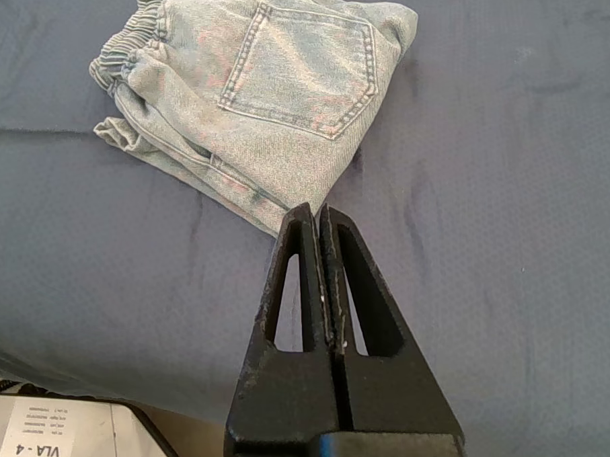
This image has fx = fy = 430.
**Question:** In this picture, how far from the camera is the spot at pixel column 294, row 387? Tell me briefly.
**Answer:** Depth: 3.1 inches.

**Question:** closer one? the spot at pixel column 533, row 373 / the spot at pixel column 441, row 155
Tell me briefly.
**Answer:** The spot at pixel column 533, row 373 is closer to the camera.

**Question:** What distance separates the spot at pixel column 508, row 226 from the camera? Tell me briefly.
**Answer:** Depth: 15.3 inches.

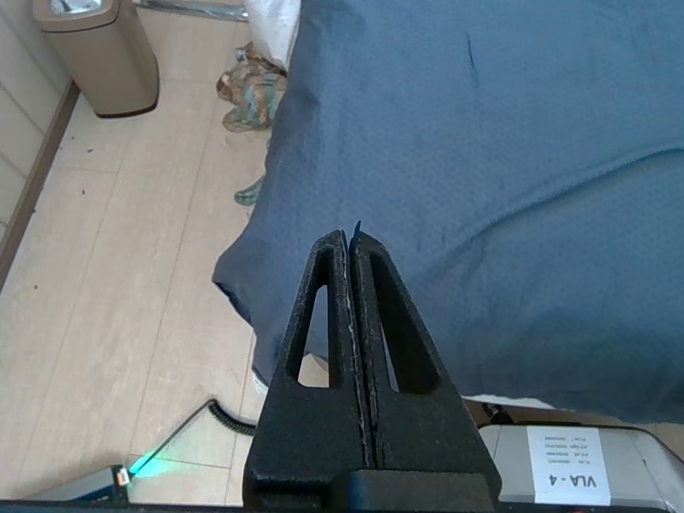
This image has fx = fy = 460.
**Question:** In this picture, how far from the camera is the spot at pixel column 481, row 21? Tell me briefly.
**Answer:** Depth: 19.5 inches.

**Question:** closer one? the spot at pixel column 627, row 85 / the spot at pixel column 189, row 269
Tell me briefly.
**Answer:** The spot at pixel column 627, row 85 is closer to the camera.

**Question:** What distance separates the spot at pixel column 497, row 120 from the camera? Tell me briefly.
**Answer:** Depth: 17.6 inches.

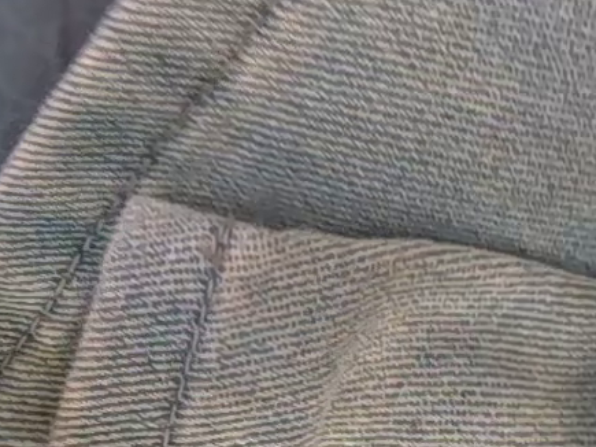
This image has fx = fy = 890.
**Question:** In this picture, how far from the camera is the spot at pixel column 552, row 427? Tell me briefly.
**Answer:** Depth: 5.2 inches.

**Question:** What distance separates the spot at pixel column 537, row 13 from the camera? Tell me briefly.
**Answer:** Depth: 4.7 inches.

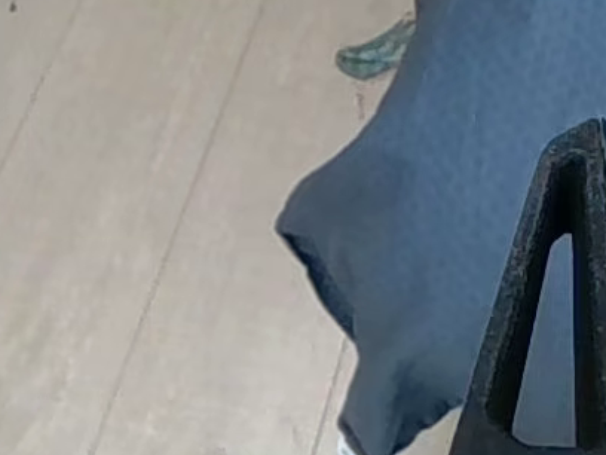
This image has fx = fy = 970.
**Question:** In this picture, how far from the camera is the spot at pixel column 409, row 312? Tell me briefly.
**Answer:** Depth: 18.9 inches.

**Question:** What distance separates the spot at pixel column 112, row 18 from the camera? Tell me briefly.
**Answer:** Depth: 43.0 inches.

